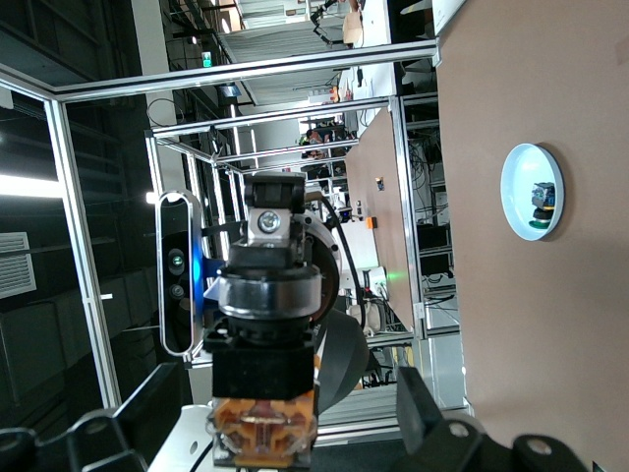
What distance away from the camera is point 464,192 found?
1.051m

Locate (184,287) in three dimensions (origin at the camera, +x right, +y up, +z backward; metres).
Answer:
(-0.095, -0.036, -0.273)

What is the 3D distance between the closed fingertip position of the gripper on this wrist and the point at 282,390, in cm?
4.3

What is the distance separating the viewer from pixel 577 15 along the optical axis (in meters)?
0.561

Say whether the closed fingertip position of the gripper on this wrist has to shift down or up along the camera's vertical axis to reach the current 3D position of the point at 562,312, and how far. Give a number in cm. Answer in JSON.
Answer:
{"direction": "down", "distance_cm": 7.4}

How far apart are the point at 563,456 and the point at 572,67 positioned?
67.0cm

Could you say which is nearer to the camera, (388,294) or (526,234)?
(526,234)

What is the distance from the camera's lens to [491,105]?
2.753 feet

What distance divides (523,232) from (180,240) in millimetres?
689

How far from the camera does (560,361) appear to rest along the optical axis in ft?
2.301

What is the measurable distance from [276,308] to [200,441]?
1.373 ft

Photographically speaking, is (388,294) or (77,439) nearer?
(77,439)

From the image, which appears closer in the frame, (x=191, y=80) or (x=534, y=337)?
(x=534, y=337)

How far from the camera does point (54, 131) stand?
44.54 inches

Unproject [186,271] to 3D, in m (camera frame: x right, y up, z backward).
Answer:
(-0.094, -0.025, -0.274)

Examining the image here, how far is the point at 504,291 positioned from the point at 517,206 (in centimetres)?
22.9

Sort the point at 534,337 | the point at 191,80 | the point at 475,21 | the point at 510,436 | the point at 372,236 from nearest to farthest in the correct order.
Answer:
the point at 534,337 < the point at 475,21 < the point at 510,436 < the point at 191,80 < the point at 372,236

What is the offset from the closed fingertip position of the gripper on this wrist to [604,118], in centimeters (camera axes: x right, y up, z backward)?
(41.7, 22.8, -36.8)

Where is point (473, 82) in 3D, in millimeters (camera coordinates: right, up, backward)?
(379, 377, -917)

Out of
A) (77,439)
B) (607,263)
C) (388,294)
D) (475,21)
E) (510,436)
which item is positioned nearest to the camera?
(77,439)

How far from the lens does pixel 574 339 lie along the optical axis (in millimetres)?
655

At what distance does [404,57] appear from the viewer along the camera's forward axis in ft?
3.677

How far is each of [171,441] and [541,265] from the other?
69.4 cm

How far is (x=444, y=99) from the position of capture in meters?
1.107

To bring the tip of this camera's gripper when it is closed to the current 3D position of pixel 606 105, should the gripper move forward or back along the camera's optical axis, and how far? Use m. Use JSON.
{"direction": "forward", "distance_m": 0.362}

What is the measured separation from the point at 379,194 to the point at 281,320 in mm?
2278

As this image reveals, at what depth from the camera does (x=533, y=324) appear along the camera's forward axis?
782 mm
